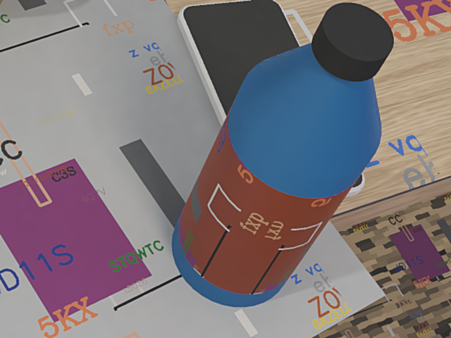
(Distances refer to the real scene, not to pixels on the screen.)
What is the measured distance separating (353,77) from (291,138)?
0.04m

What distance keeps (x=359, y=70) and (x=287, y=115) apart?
38mm

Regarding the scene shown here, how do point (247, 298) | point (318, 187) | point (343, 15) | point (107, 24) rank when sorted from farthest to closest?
1. point (107, 24)
2. point (247, 298)
3. point (318, 187)
4. point (343, 15)

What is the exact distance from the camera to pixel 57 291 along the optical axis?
0.51m

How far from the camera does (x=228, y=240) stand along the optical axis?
1.612ft

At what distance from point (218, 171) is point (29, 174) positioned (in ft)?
0.40

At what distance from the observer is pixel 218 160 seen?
474 mm

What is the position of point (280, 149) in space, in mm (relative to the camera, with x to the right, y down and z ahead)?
(23, -8, 434)

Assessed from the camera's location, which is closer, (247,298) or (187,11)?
(247,298)

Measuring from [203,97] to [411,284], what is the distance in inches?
41.60

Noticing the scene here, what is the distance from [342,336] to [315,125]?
1.13 m

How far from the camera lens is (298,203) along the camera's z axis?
455mm

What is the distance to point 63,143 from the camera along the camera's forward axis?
563 millimetres

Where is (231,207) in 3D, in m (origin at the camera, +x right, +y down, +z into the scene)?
(0.003, 0.017, 0.475)

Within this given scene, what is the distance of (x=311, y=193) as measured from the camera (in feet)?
1.48

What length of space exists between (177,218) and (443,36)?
246 millimetres

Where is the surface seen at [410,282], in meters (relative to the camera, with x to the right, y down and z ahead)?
(0.282, 0.173, 1.600)

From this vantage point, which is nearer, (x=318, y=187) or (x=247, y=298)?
(x=318, y=187)

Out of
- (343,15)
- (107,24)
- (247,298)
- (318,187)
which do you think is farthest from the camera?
(107,24)

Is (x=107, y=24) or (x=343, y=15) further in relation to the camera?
(x=107, y=24)

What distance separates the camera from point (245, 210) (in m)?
0.47

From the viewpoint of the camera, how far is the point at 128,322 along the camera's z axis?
0.52m

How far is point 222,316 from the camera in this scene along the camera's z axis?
532 mm
